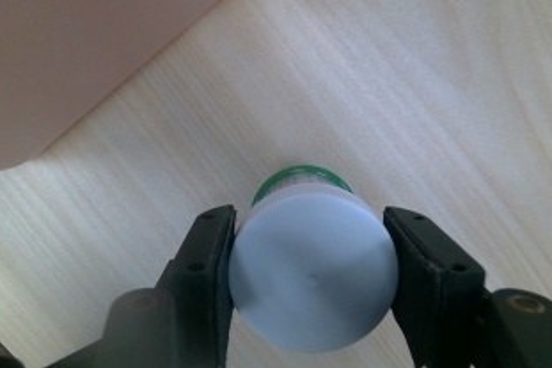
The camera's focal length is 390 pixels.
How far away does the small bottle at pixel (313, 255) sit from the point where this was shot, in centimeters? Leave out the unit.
8.6
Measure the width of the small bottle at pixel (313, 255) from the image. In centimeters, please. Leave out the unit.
3.9
